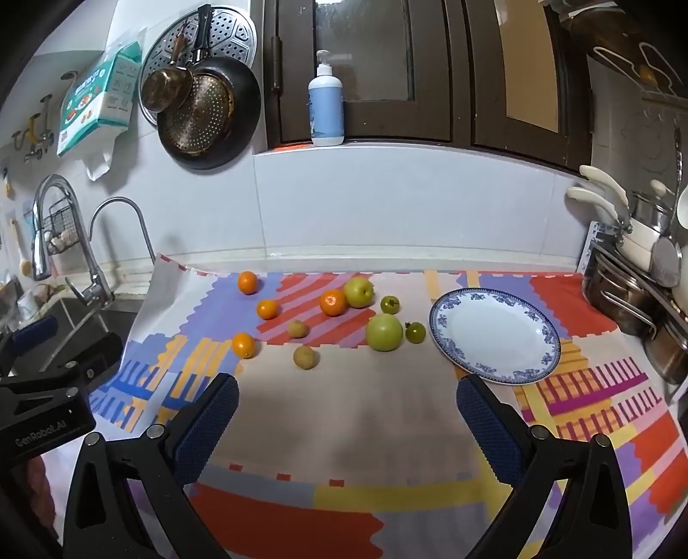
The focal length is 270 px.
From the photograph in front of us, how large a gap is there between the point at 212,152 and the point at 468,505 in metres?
0.593

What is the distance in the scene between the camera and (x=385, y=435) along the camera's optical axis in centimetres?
23.9

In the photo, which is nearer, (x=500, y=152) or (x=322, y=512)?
(x=322, y=512)

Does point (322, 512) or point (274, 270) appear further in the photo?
point (274, 270)

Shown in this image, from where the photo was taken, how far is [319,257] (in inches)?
19.54

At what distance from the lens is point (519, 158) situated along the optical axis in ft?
1.356

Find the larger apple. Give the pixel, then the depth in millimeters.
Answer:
(384, 332), 327 millimeters

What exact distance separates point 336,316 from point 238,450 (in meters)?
0.246

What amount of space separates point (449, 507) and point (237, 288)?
491 millimetres

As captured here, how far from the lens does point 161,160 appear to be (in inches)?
15.63

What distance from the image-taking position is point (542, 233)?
0.441 m

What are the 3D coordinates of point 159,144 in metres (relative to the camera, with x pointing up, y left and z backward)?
(0.314, 0.390, -0.377)

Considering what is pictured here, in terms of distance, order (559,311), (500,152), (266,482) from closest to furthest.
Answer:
(266,482)
(559,311)
(500,152)

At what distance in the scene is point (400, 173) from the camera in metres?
0.413

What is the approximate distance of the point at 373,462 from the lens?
214mm

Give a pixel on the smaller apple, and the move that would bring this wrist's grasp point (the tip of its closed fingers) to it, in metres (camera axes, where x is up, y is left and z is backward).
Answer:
(359,293), offset (0.041, -0.016, -0.274)

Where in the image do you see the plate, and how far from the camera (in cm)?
(494, 336), 35.0 cm

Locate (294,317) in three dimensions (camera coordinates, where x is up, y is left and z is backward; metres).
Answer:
(-0.034, 0.083, -0.410)

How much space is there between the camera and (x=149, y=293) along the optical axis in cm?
40.7

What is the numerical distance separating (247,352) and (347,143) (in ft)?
1.267
